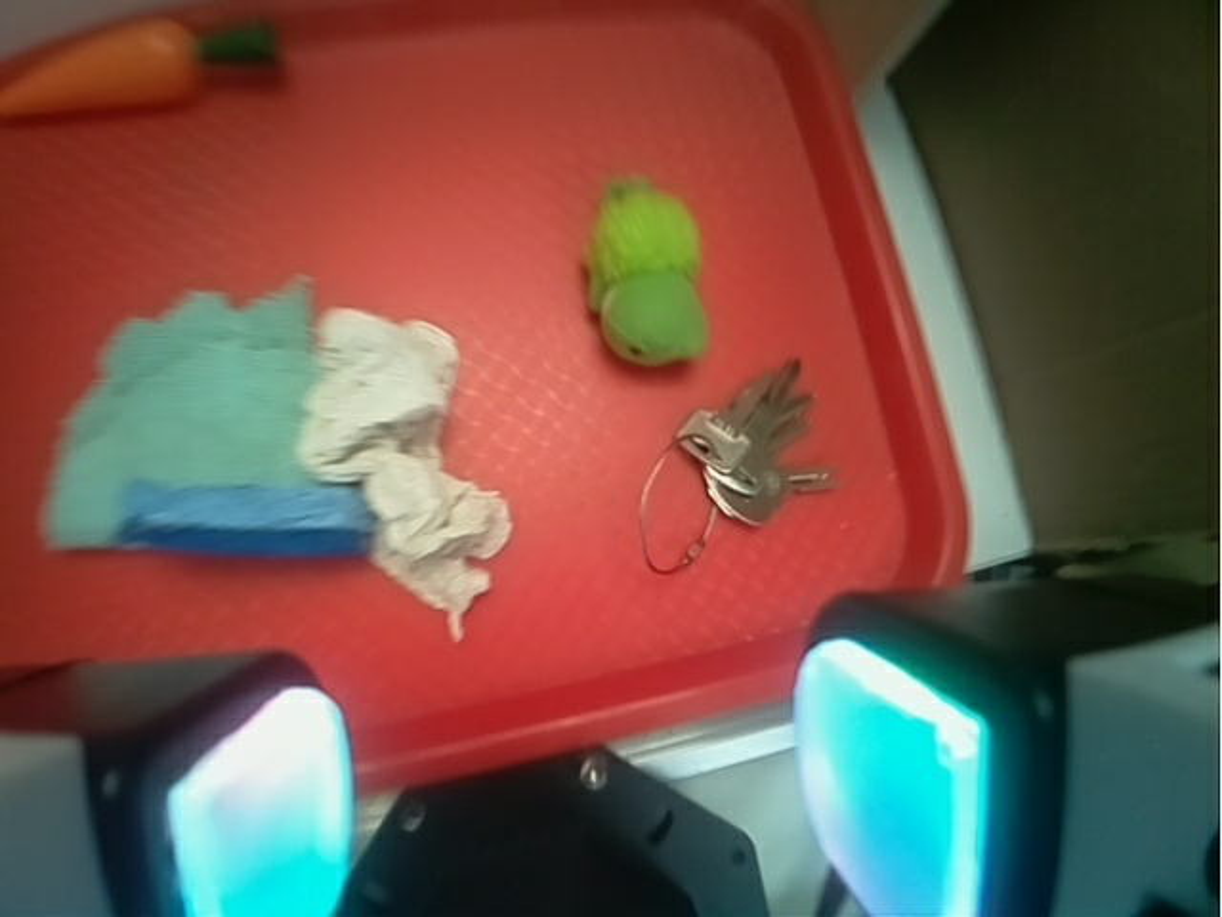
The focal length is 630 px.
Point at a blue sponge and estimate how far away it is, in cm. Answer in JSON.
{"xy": [319, 520], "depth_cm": 19.1}
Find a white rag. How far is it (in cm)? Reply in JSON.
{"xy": [379, 400], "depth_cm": 19.0}
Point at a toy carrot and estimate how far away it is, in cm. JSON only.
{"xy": [149, 62], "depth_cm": 21.8}
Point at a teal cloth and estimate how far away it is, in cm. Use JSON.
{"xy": [197, 405], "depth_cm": 21.3}
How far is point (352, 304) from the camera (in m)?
0.230
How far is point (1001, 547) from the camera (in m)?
0.254
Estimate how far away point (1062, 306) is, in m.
0.224
